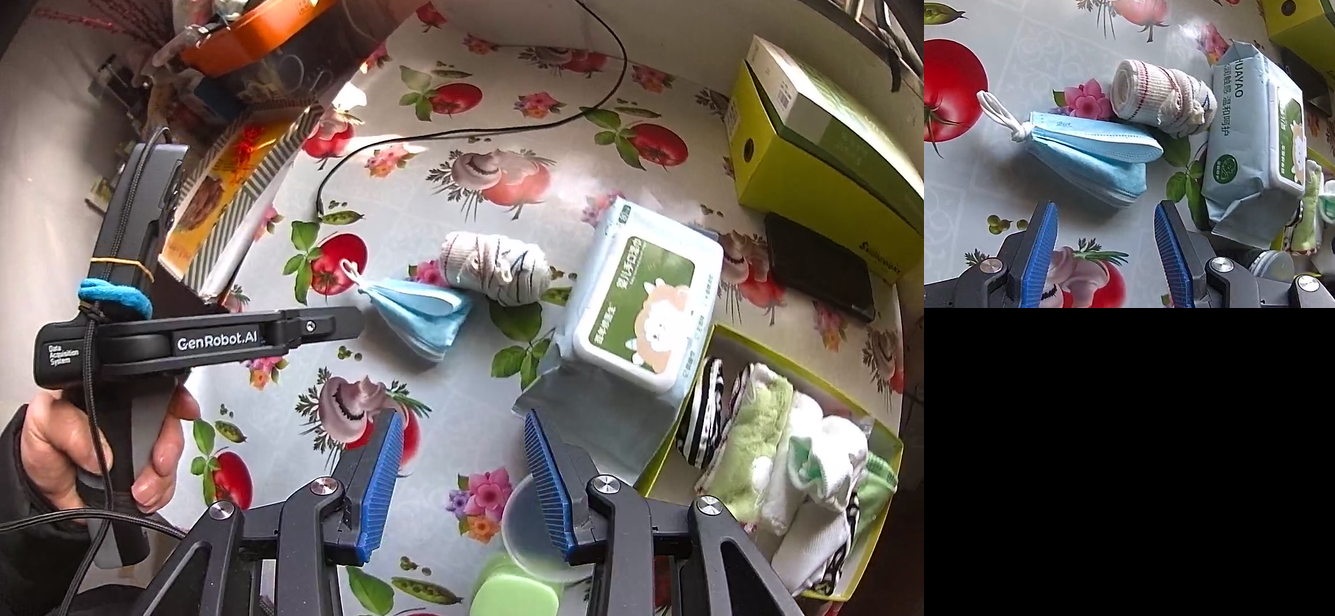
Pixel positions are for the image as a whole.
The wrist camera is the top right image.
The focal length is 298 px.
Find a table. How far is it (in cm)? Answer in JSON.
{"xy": [989, 78], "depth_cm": 18.2}
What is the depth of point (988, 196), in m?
0.170
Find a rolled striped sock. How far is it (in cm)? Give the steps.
Position in the image: (1161, 101)
Edge pixels: (1153, 127), (1174, 68)
Apparent size = √((1174 - 1153)² + (127 - 68)²) = 63 px
Actual size ≈ 4.4 cm
Depth = focal length · actual size / apparent size = 298 · 4.4 / 63 = 20.8 cm
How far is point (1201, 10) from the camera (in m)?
0.295
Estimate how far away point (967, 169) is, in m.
0.167
